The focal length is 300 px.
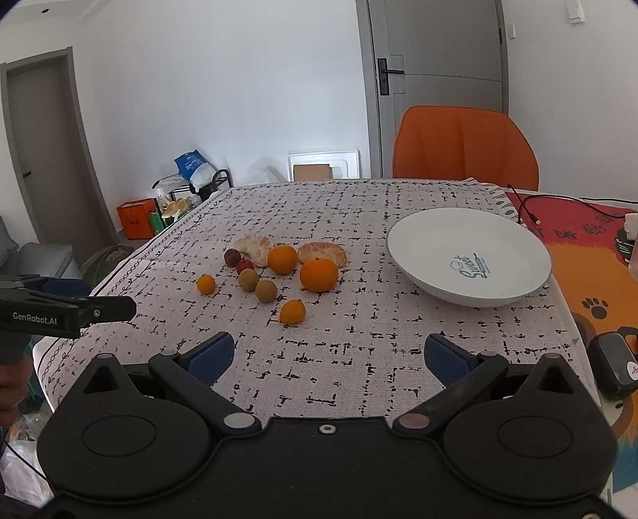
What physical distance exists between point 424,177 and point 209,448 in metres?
0.856

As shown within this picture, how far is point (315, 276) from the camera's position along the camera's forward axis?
1.071 feet

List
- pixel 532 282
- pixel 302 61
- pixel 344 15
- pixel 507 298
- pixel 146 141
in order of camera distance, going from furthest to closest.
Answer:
pixel 146 141 → pixel 302 61 → pixel 344 15 → pixel 532 282 → pixel 507 298

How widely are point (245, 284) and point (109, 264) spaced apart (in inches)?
92.59

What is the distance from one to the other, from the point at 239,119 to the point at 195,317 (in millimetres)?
1851

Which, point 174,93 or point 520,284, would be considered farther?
point 174,93

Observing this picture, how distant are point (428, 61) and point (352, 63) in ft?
1.483

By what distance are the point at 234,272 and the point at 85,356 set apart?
24.0cm

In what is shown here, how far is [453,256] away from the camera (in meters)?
0.361

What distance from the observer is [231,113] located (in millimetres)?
1774

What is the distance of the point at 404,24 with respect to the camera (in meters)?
1.258

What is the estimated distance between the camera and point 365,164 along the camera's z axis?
1807mm

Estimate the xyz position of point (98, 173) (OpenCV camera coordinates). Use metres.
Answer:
(-2.101, -0.825, 2.040)

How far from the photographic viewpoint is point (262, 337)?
0.286 m

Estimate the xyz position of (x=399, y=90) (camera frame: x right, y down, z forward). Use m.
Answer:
(0.419, -1.013, 1.496)

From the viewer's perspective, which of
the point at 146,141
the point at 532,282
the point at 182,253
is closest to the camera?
the point at 532,282

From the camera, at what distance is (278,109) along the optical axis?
1.710 meters

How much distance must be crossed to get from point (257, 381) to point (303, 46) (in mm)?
1863

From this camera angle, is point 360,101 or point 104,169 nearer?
point 360,101

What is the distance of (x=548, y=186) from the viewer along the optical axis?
1050mm

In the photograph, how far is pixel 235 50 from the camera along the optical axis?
4.964 feet

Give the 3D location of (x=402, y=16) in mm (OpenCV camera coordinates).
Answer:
(431, -1417, 1227)

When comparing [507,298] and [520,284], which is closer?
[507,298]
